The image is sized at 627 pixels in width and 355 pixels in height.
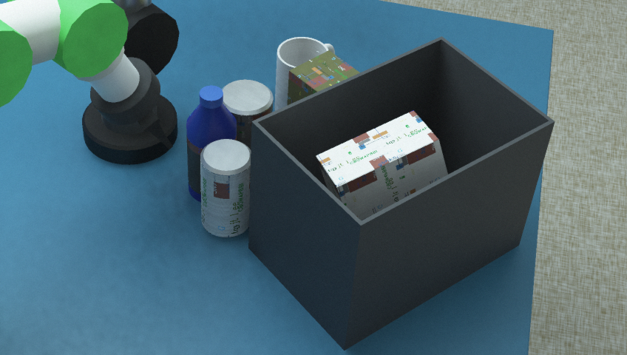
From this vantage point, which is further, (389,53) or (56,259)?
(389,53)

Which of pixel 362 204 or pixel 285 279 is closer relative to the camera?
pixel 362 204

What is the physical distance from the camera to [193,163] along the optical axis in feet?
4.577

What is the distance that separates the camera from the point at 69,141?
1507 millimetres

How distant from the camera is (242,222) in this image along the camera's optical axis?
138.0 centimetres

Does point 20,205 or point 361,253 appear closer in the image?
point 361,253

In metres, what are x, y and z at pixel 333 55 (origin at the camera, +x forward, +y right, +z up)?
(1.387, 0.027, 0.159)

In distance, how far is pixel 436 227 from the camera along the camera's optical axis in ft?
4.045

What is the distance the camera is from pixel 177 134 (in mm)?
1531

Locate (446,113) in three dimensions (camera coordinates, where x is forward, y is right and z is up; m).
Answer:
(1.419, 0.179, 0.086)

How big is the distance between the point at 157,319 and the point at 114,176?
0.847 ft

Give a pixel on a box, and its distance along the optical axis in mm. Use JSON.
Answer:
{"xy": [383, 165], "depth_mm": 1209}

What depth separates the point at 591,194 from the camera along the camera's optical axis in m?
2.563

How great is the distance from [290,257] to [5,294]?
355 millimetres

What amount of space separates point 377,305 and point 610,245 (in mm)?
1337

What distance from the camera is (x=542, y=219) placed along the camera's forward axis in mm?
2494

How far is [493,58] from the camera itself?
170.6 cm

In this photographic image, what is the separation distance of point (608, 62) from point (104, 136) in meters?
1.867
